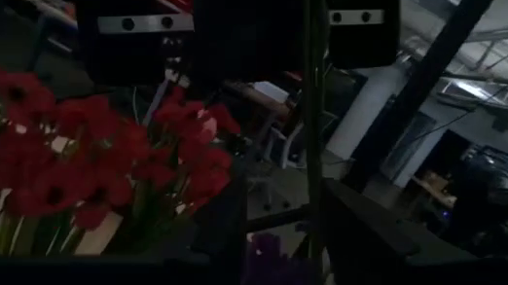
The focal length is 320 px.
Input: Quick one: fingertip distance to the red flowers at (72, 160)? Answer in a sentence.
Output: The separation between the fingertips and the red flowers at (72, 160) measures 13.5 centimetres.
